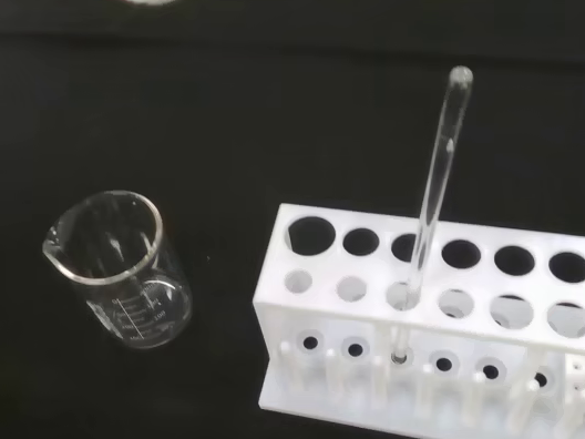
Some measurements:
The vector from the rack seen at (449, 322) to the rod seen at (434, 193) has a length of 9.5 cm.
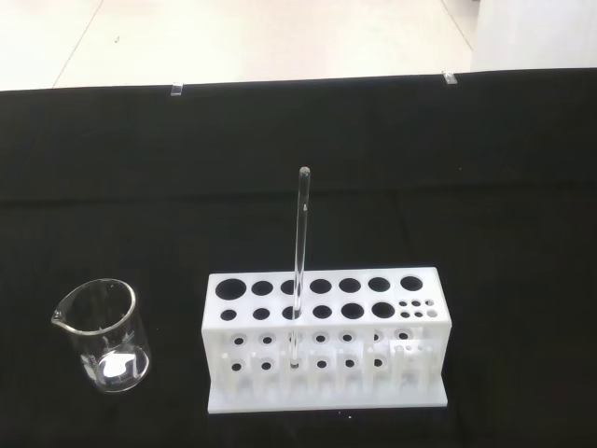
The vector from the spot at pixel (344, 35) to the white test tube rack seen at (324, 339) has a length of 216.6 cm.
